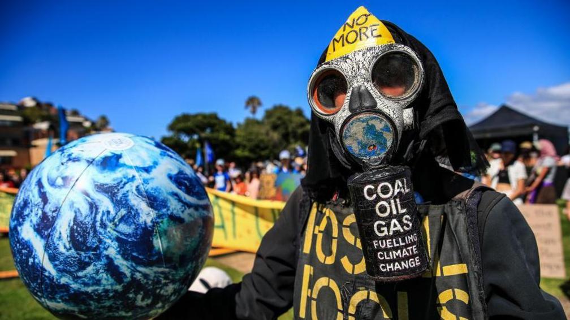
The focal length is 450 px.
the mask filter canister longest visible dimension - 0.171 m.
the gas mask overall length - 0.450 m.
the round mask lens near (367, 137) width (real) - 0.084 m.
the gas mask range from camera - 0.733 m.
